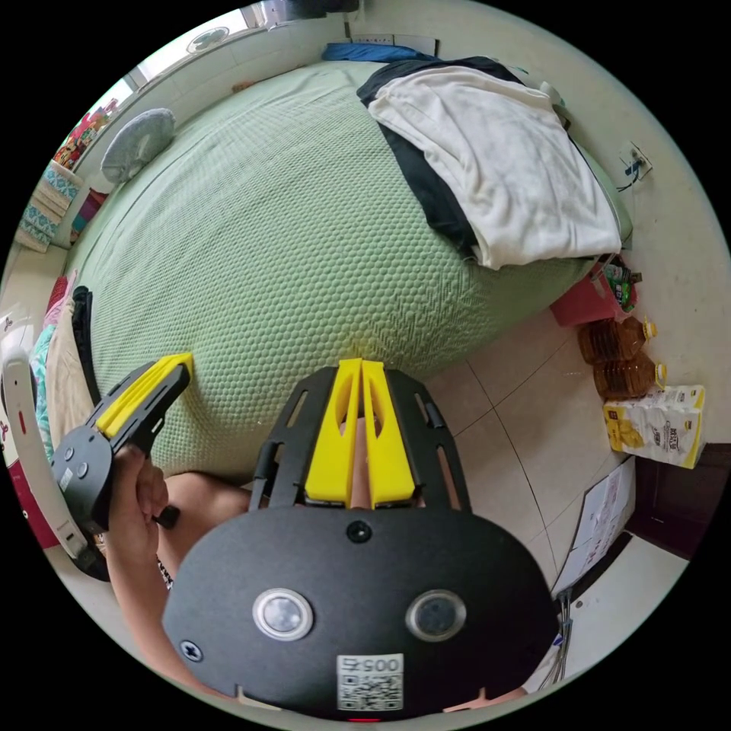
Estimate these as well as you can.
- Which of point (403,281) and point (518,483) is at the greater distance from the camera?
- point (518,483)
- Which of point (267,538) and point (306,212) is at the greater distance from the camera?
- point (306,212)
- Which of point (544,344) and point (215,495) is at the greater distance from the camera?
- point (544,344)
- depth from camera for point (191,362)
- about 17.5 cm
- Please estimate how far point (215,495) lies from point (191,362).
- about 16.6 cm
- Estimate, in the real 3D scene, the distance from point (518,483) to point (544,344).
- about 49.4 cm
